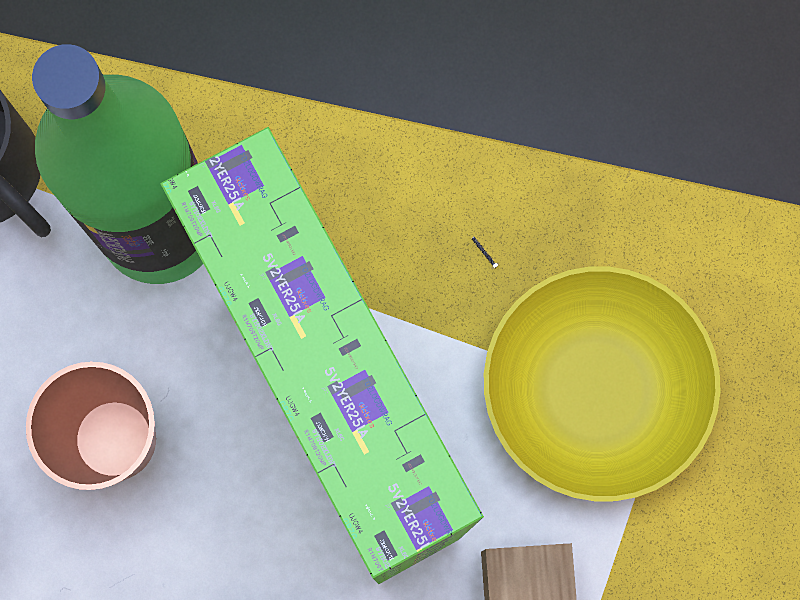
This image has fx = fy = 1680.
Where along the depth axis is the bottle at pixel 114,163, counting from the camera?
Approximately 82.3 centimeters
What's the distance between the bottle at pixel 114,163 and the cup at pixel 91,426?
Approximately 24.8 centimeters
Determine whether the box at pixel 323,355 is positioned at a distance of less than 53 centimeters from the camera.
No
